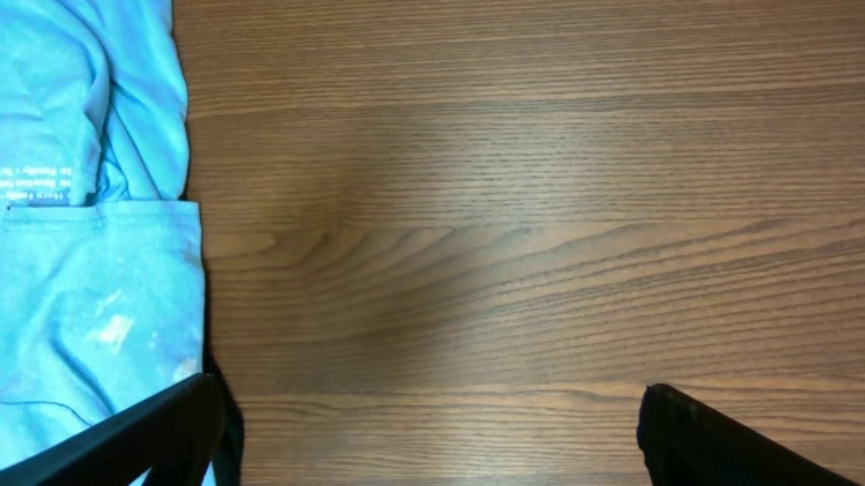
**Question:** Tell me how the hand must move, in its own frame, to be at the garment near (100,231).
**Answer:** 22.3 centimetres left, 4.8 centimetres down, 19.3 centimetres forward

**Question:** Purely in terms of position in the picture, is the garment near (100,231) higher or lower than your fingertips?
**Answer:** Higher

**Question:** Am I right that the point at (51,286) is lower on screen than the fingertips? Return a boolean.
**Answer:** False

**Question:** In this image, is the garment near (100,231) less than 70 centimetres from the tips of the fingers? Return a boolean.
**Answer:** True

